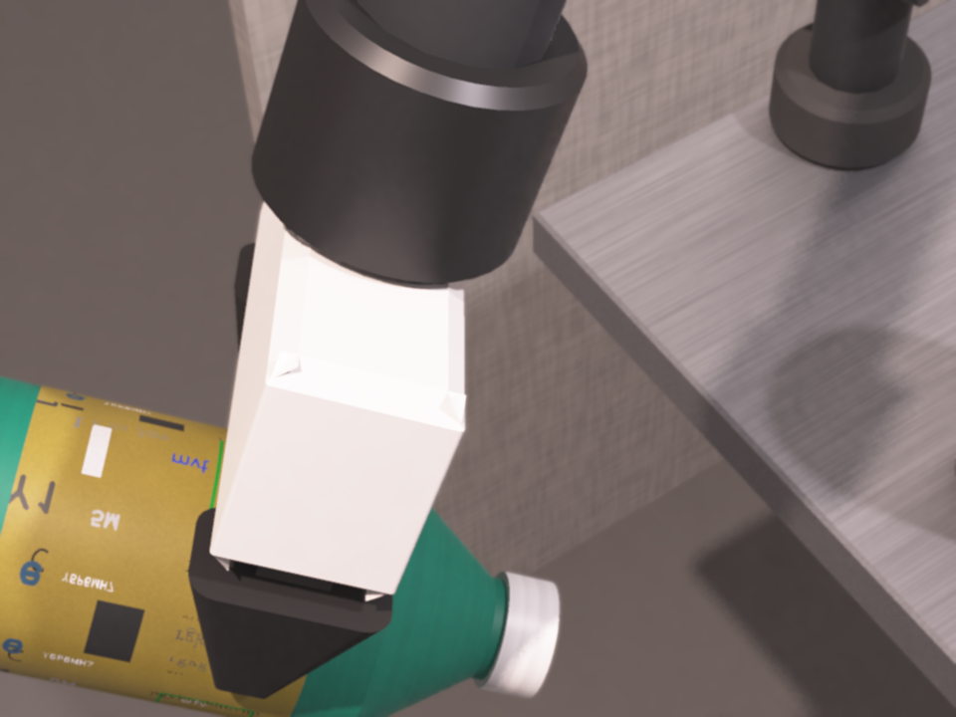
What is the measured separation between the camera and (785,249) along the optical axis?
772mm

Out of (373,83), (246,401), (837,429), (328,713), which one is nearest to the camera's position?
(373,83)

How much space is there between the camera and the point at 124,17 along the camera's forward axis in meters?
2.107

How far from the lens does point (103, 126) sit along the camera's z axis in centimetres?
199.5

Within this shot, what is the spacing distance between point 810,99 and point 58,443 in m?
0.459

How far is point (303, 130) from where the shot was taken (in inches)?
13.50

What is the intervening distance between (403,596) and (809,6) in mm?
944

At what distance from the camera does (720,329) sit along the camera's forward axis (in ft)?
2.448

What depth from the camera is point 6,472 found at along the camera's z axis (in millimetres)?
403

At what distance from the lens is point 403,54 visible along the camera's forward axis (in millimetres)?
329

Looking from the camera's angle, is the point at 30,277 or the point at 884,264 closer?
the point at 884,264

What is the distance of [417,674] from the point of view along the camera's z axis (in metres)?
0.431

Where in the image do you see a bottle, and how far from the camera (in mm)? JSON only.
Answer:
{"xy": [130, 597], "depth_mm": 406}

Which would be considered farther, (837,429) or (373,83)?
(837,429)

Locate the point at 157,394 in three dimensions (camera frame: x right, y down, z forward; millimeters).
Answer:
(-313, 36, 1763)

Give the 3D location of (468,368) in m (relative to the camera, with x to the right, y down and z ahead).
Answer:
(-0.007, 0.008, 1.339)

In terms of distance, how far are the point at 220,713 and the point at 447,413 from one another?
0.134 meters

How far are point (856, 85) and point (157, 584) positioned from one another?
46.9 cm
